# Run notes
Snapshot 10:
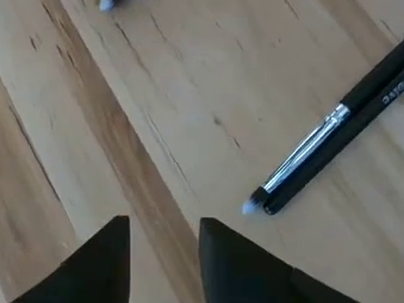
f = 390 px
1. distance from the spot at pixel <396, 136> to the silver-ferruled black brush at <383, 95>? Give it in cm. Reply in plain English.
The actual distance between the spot at pixel <396, 136> and the silver-ferruled black brush at <383, 95> is close to 1.5 centimeters.
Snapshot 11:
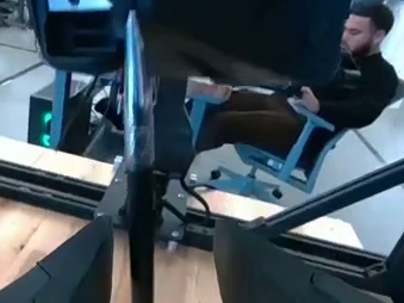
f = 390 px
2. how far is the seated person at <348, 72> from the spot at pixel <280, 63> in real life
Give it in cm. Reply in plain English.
The 3D distance between the spot at pixel <280, 63> and the seated person at <348, 72> comes to 148.1 centimeters.
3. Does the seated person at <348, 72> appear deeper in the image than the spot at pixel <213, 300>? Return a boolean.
True
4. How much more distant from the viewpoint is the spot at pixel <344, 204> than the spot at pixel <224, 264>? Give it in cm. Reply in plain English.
The extra depth of the spot at pixel <344, 204> over the spot at pixel <224, 264> is 41.4 centimeters.
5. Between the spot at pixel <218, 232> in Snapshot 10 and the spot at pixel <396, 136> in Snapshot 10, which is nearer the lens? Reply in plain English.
Of the spot at pixel <396, 136> in Snapshot 10 and the spot at pixel <218, 232> in Snapshot 10, the shallower in depth is the spot at pixel <218, 232> in Snapshot 10.
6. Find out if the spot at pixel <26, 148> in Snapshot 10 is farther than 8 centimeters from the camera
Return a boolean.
True
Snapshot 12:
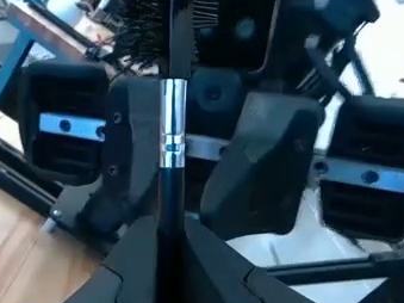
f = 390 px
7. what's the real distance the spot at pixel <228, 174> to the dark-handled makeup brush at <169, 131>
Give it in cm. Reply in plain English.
The Euclidean distance from the spot at pixel <228, 174> to the dark-handled makeup brush at <169, 131> measures 3.8 centimeters.
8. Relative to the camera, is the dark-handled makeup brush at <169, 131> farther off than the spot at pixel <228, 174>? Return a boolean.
False
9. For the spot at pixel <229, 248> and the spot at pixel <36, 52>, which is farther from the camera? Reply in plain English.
Out of the spot at pixel <229, 248> and the spot at pixel <36, 52>, the one further from the camera is the spot at pixel <36, 52>.
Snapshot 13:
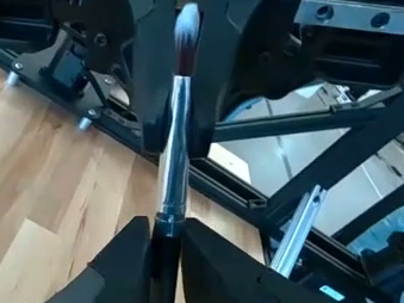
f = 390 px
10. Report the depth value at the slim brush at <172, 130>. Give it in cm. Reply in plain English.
The estimated depth of the slim brush at <172, 130> from the camera is 9.7 centimeters.
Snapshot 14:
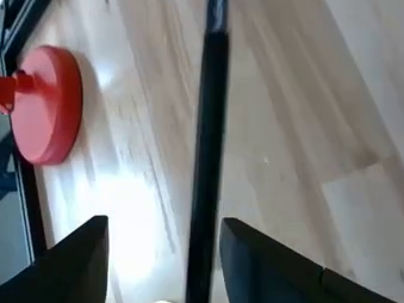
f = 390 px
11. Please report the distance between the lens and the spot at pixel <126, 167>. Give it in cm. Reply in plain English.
Along the camera's viewing axis, the spot at pixel <126, 167> is 36.5 centimeters out.
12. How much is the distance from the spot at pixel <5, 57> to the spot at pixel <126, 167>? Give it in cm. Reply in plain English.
The vector from the spot at pixel <5, 57> to the spot at pixel <126, 167> has a length of 33.2 centimeters.
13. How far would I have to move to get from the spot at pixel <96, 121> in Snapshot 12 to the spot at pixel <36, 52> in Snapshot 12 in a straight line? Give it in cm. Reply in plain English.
Taking depth into account, the spot at pixel <96, 121> in Snapshot 12 and the spot at pixel <36, 52> in Snapshot 12 are 139.5 centimeters apart.
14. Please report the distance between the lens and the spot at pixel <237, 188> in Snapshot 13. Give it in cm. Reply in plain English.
The distance between the camera and the spot at pixel <237, 188> in Snapshot 13 comes out to 61.3 centimeters.
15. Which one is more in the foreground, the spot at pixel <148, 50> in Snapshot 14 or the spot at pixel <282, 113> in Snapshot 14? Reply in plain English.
Comparing how far the spot at pixel <148, 50> in Snapshot 14 and the spot at pixel <282, 113> in Snapshot 14 are from the camera, the nearer is the spot at pixel <282, 113> in Snapshot 14.
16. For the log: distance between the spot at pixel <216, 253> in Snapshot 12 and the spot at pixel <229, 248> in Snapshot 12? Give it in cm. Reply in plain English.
The distance from the spot at pixel <216, 253> in Snapshot 12 to the spot at pixel <229, 248> in Snapshot 12 is 0.4 centimeters.
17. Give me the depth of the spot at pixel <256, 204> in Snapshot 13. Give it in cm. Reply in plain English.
By my estimate, the spot at pixel <256, 204> in Snapshot 13 is 60.4 centimeters from the camera.
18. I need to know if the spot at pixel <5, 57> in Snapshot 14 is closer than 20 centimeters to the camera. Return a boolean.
False
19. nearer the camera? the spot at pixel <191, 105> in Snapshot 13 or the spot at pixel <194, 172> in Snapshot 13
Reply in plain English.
When the spot at pixel <191, 105> in Snapshot 13 and the spot at pixel <194, 172> in Snapshot 13 are compared by distance to the camera, the closer is the spot at pixel <191, 105> in Snapshot 13.
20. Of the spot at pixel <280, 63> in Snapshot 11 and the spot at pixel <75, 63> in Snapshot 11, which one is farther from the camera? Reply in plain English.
Comparing the spot at pixel <280, 63> in Snapshot 11 and the spot at pixel <75, 63> in Snapshot 11, the more distant object is the spot at pixel <75, 63> in Snapshot 11.
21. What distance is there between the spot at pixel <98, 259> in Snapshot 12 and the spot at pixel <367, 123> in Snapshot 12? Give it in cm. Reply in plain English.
The estimated distance from the spot at pixel <367, 123> in Snapshot 12 to the spot at pixel <98, 259> in Snapshot 12 is 37.7 centimeters.
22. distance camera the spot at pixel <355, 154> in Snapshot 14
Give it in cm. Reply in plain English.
Seen from the camera, the spot at pixel <355, 154> in Snapshot 14 lies at a depth of 22.4 centimeters.
